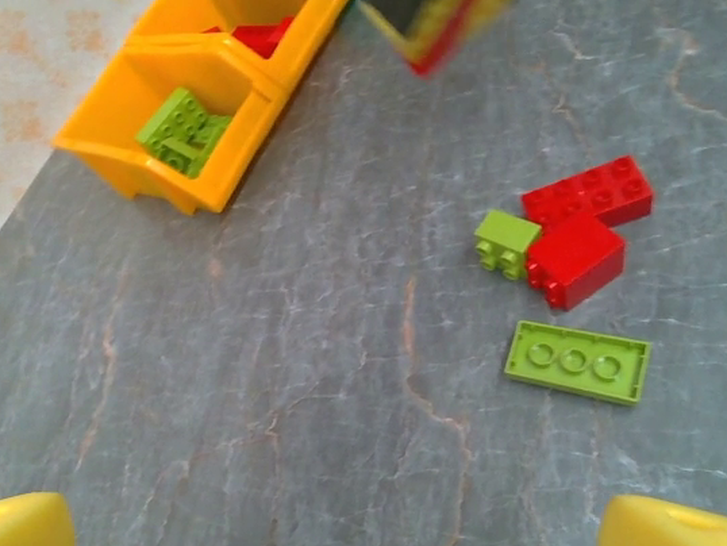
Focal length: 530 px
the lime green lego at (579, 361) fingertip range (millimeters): 224
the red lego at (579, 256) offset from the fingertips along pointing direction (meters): 0.197
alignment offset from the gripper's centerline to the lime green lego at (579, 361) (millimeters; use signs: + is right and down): (127, 67)
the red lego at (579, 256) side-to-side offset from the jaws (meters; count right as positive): 0.127
